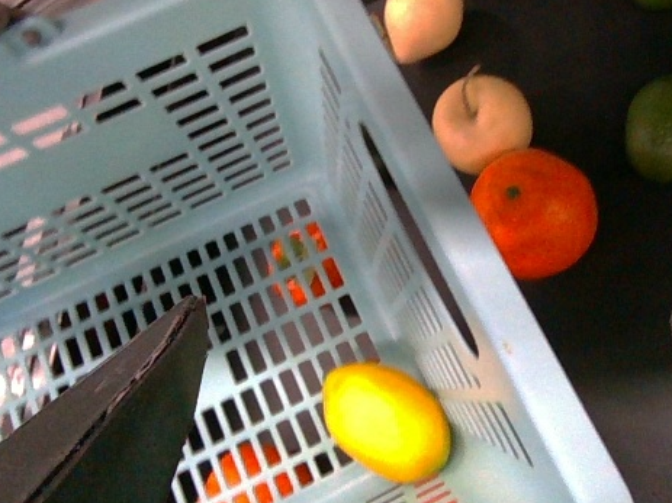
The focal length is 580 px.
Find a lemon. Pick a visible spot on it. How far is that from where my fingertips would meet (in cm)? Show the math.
Where the fingertips would meet: at (431, 319), depth ≈ 10.0 cm
Lemon: at (383, 418), depth ≈ 32.5 cm
Forward = object depth − fingertip depth = 32.5 − 10.0 = 22.5 cm
Right of the fingertips ≈ -0.9 cm
Down from the fingertips ≈ 10.7 cm
Straight-line distance = √(forward² + right² + down²) = √(22.5² + (-0.9)² + 10.7²) = 24.9 cm
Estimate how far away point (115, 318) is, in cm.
38.0
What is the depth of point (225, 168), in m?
0.35
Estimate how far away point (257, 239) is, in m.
0.40
